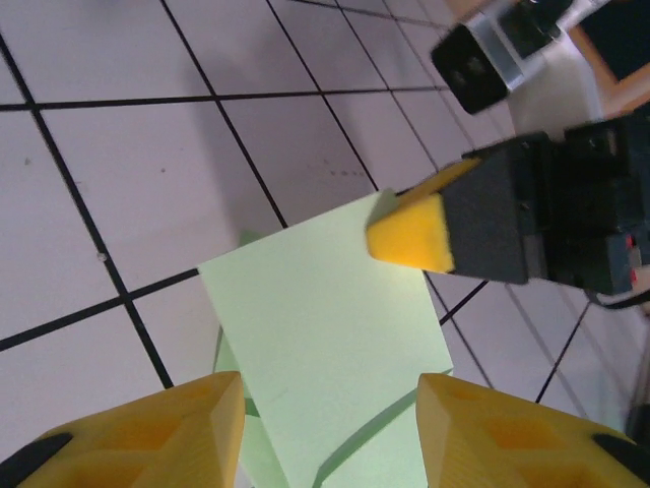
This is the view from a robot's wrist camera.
The approach-axis offset between the TCP and the pale green paper at 332,332 is 7.0 cm.
Measured left/right from the fingertips, the pale green paper at 332,332 sits 0.2 cm to the right.
